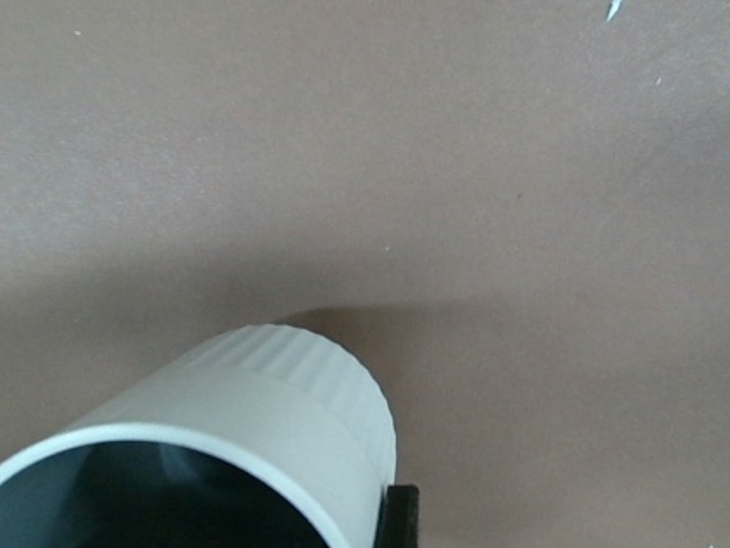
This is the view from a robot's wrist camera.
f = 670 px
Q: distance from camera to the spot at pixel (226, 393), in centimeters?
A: 13.9 centimetres, roughly.
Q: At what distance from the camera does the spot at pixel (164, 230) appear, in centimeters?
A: Close to 22.8 centimetres.
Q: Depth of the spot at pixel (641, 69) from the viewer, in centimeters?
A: That's 19.9 centimetres.
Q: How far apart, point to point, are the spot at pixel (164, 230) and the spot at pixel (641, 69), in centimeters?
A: The distance is about 16.2 centimetres.
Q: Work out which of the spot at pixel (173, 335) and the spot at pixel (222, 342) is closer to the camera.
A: I'd say the spot at pixel (222, 342).
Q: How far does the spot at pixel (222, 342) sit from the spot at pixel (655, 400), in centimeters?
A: It comes to 14.1 centimetres.
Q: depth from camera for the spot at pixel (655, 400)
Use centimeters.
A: I'd say 21.5 centimetres.
